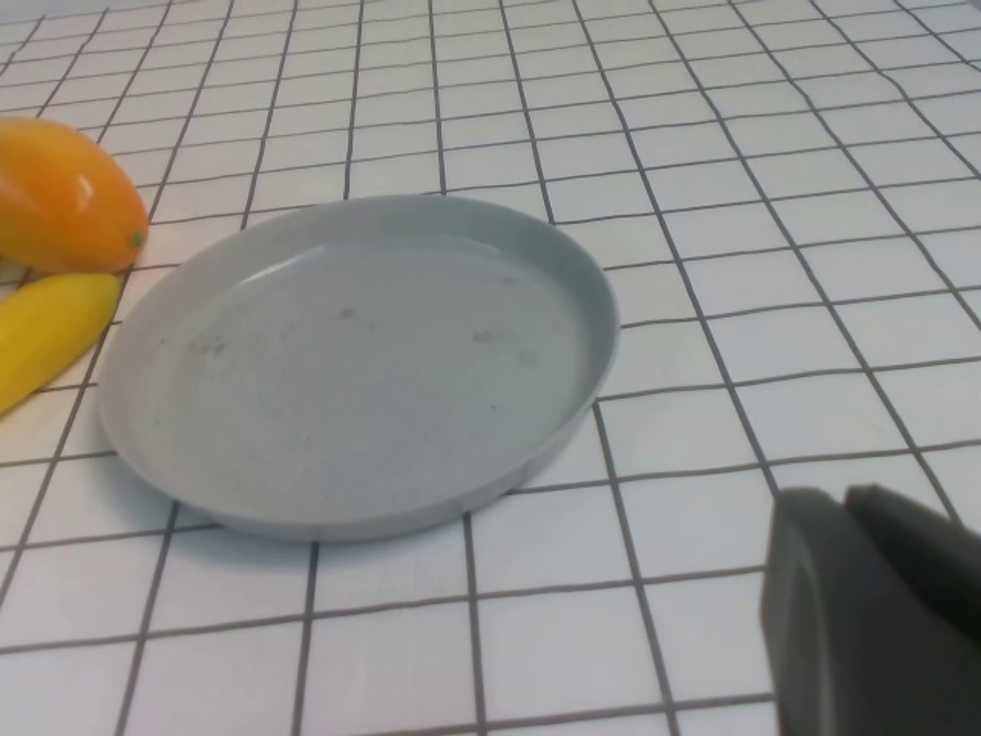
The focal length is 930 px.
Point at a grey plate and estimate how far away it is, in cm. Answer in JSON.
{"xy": [360, 361], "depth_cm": 36.0}
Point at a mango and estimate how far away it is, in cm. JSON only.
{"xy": [62, 190], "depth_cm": 38.5}
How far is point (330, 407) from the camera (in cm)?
34.2
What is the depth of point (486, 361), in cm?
35.3
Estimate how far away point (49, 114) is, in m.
0.55
